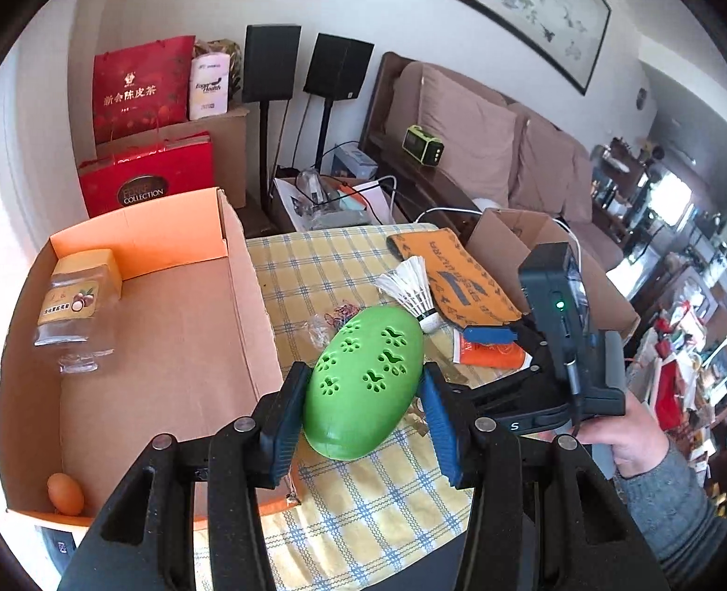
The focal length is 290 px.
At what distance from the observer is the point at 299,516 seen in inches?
6.61

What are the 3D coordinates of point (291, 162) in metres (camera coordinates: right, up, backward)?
(-0.279, 0.515, -1.013)

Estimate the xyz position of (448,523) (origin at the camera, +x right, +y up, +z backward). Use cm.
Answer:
(7.1, -19.1, -17.8)

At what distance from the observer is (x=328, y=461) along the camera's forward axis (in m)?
0.205

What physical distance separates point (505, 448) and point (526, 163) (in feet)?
4.966

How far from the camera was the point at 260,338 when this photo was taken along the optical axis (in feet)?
0.631

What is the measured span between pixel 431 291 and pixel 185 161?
0.520 m

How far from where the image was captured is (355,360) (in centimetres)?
10.3

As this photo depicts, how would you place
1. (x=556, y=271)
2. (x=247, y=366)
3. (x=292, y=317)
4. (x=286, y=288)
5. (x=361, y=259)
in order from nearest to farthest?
(x=556, y=271) → (x=247, y=366) → (x=292, y=317) → (x=286, y=288) → (x=361, y=259)

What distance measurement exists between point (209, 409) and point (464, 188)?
102.9 centimetres

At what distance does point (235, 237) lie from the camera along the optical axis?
251 mm

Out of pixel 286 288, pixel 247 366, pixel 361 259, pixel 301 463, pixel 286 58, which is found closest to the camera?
pixel 301 463

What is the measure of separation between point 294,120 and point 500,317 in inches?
37.51

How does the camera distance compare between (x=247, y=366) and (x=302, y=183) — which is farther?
(x=302, y=183)

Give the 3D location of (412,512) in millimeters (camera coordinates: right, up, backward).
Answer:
(40, -177, -184)

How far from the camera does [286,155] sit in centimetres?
97.8

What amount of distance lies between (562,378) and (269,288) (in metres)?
0.297

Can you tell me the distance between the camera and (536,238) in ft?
2.017

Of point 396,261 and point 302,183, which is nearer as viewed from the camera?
point 396,261

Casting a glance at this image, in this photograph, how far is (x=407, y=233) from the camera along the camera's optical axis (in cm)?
41.7

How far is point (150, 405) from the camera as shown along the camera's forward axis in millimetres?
191

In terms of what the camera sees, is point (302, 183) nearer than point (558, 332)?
No

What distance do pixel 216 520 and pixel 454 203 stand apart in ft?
2.327
